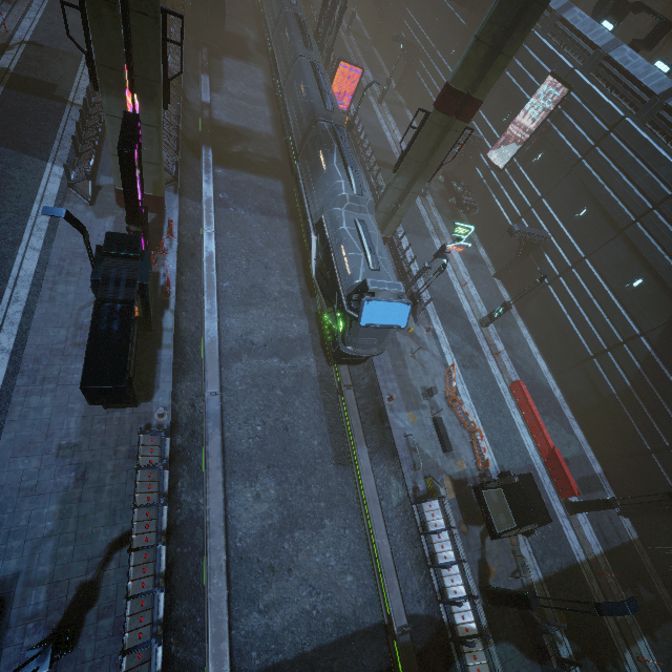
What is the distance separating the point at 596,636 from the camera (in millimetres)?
15438

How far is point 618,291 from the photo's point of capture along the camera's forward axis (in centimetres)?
2080

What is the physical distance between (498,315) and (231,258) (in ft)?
58.4

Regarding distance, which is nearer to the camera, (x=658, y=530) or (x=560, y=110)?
(x=658, y=530)

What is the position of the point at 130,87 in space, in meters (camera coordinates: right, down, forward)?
(-8.26, -9.99, 13.52)

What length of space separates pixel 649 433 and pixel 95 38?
31572 millimetres

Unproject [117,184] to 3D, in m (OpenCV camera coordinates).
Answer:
(-10.64, -7.37, 16.33)

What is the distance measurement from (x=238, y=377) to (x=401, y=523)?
1016 cm

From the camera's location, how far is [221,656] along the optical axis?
10.7 meters

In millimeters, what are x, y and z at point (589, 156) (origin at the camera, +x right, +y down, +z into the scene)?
(16839, -11888, 22312)

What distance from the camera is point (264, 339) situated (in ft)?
59.0

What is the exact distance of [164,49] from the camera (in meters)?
12.6

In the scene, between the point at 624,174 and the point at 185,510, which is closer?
the point at 185,510

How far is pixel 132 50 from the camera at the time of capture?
40.0 ft

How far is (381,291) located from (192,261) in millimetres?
10821

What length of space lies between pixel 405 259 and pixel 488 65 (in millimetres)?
11735

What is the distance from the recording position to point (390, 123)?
3625 centimetres

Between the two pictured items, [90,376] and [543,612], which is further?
[543,612]

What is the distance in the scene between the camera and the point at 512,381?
21875 mm

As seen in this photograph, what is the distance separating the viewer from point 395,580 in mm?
13742

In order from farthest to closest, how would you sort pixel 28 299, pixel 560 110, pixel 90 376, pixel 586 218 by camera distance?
pixel 560 110 > pixel 586 218 > pixel 28 299 > pixel 90 376

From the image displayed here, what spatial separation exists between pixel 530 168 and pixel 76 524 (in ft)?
112

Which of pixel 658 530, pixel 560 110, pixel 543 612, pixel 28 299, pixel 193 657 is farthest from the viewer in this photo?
pixel 560 110
